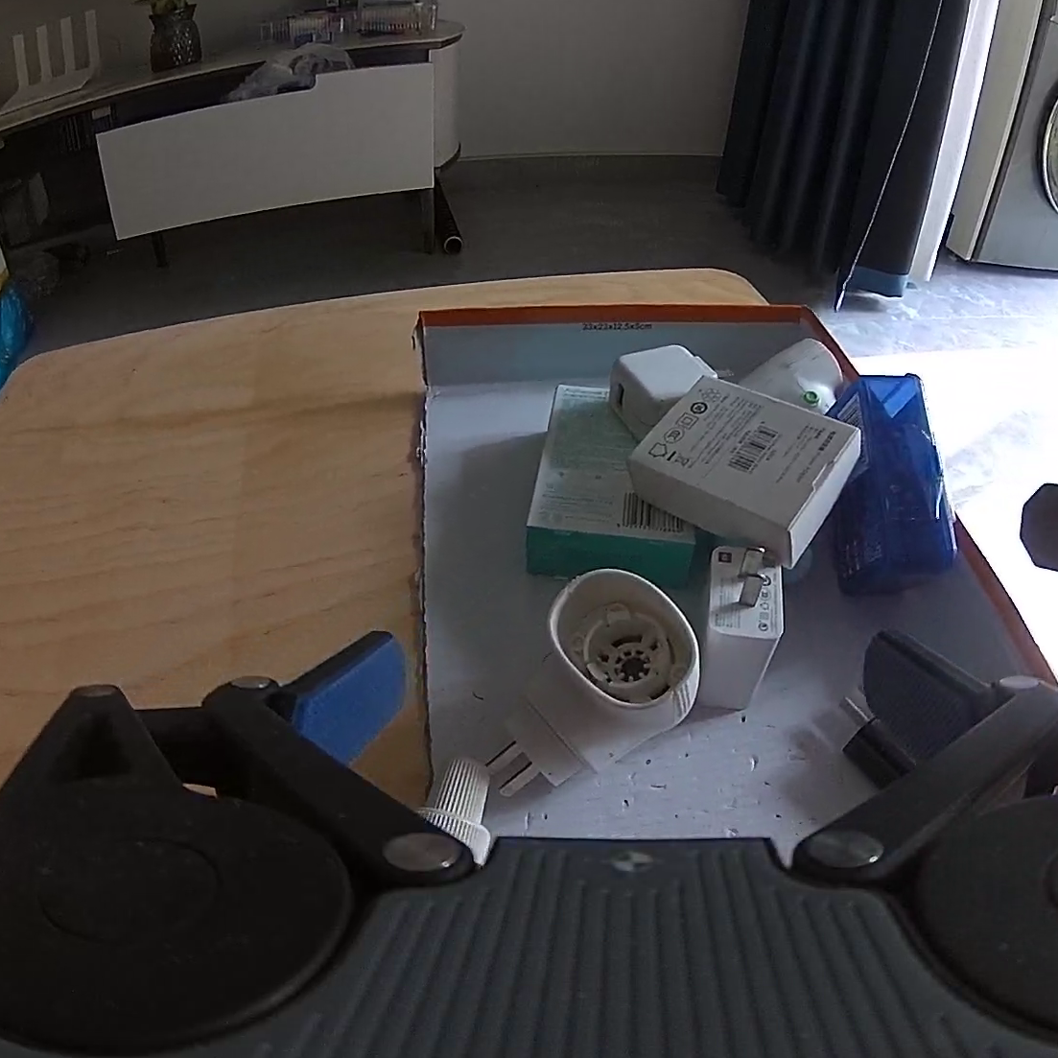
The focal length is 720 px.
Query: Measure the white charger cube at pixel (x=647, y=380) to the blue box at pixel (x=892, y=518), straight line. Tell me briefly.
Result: Just about 11.0 centimeters.
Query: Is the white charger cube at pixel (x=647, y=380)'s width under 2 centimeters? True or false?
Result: false
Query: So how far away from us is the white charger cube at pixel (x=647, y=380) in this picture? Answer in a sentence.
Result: The camera is 28.8 centimeters from the white charger cube at pixel (x=647, y=380).
